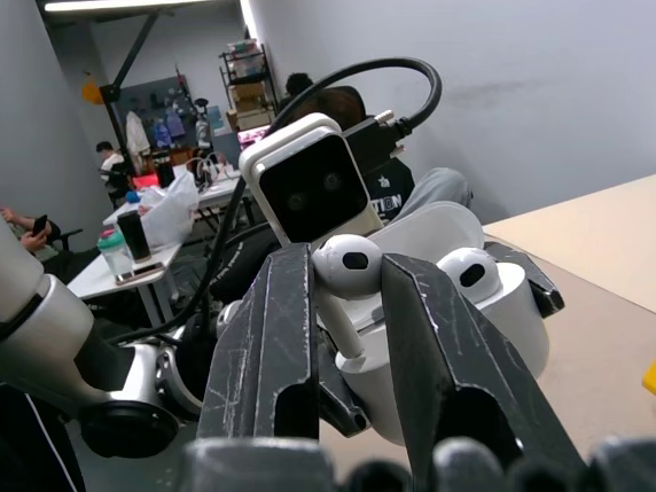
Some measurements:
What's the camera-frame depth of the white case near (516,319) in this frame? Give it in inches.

Approximately 5.6 inches.

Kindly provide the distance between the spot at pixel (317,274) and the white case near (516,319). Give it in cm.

Approximately 7.6 centimetres.

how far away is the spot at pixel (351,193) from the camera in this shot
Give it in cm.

Approximately 19.1 centimetres.

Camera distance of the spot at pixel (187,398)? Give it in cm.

Approximately 31.4 centimetres.

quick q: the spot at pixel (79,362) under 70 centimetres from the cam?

Yes.

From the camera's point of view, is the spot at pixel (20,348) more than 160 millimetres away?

Yes.

